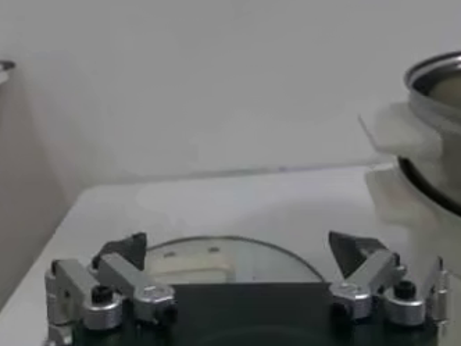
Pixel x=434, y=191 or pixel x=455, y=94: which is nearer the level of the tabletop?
Pixel x=434, y=191

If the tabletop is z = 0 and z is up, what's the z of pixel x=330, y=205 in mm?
Approximately 0 millimetres

